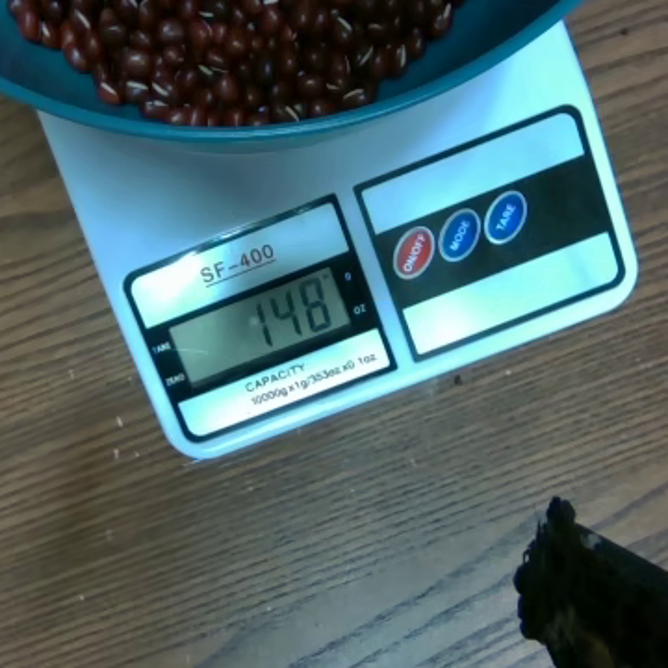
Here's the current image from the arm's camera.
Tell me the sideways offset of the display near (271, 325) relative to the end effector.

From here, 6 millimetres to the right.

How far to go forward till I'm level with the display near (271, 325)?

About 94 millimetres.

